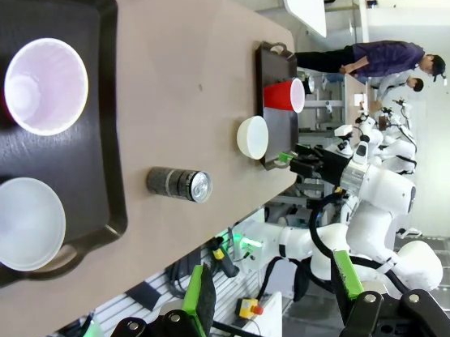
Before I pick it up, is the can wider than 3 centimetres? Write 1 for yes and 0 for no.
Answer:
1
